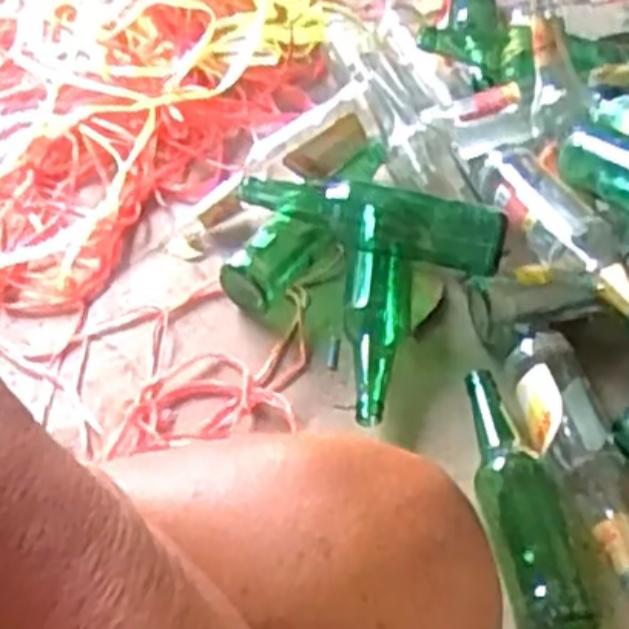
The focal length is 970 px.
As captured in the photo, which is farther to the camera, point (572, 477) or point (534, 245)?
point (534, 245)

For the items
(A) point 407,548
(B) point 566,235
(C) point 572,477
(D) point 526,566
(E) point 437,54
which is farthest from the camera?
(E) point 437,54

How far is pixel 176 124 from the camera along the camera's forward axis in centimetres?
120.6

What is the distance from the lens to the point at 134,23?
1324mm

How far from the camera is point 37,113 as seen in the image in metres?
1.239

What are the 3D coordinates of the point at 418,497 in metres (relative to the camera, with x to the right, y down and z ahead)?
(0.032, 0.056, 0.290)

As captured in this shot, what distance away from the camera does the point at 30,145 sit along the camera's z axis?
1203mm

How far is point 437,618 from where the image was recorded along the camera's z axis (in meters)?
0.273

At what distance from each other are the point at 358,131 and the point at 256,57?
281 millimetres

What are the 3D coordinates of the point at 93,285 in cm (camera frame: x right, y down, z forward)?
(-24.1, -3.0, 108.8)

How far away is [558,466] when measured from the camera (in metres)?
0.866

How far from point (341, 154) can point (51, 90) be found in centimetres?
42.1

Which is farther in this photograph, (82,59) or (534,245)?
(82,59)

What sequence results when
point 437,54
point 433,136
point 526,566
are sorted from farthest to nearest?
point 437,54
point 433,136
point 526,566

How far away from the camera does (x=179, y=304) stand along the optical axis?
41.58 inches

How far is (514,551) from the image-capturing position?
2.611 ft

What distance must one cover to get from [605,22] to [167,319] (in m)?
0.697

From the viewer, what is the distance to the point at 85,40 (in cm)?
129.9

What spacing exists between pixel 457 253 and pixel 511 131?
0.246m

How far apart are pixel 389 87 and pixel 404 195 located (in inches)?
7.86

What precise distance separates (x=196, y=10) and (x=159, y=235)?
32.6 cm

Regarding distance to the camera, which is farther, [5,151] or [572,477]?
[5,151]

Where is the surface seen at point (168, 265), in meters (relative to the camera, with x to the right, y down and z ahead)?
(-0.158, -0.052, 1.080)
